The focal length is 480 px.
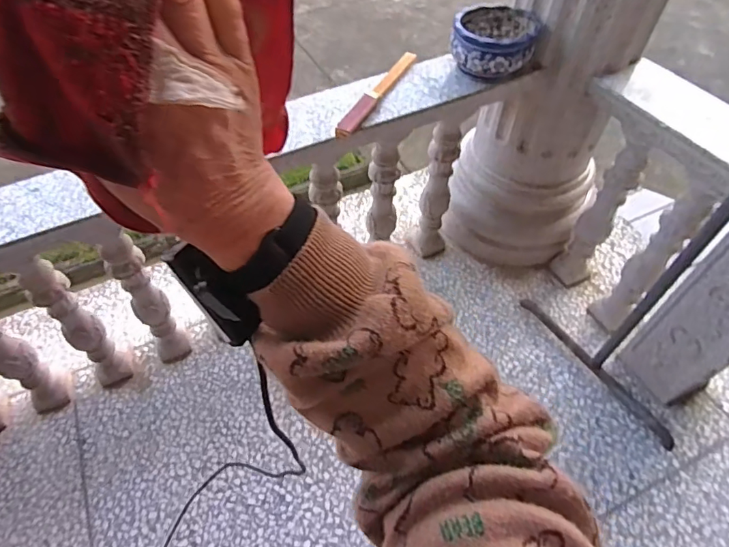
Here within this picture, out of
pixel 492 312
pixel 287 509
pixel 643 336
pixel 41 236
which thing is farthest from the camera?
pixel 492 312

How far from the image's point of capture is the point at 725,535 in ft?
4.53

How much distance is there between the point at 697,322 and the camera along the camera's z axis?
137.3 centimetres

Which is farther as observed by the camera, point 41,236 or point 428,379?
point 41,236

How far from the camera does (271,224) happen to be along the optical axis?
24.5 cm

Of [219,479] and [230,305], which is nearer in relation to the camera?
[230,305]

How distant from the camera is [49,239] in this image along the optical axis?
99.9cm

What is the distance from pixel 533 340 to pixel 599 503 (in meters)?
0.48

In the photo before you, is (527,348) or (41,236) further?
(527,348)

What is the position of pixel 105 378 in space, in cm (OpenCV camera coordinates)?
(-84.6, 33.9, 152.6)

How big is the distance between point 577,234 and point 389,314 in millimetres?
1646

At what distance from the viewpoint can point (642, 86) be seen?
51.62 inches

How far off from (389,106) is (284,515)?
1.12 metres

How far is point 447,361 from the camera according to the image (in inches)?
11.62

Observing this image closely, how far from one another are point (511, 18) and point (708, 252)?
0.76 meters

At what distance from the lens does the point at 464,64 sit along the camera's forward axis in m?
1.23

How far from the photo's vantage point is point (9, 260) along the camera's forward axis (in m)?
0.99

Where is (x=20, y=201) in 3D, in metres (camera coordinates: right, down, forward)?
(-0.767, -0.159, 0.991)

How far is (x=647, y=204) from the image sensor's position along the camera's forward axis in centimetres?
231.3

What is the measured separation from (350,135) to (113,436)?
114.7 centimetres

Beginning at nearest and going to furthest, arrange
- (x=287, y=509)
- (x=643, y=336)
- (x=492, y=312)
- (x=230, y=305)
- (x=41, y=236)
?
(x=230, y=305) → (x=41, y=236) → (x=287, y=509) → (x=643, y=336) → (x=492, y=312)

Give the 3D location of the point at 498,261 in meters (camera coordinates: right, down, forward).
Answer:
(0.486, -0.052, 1.852)

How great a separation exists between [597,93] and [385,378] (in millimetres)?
1338
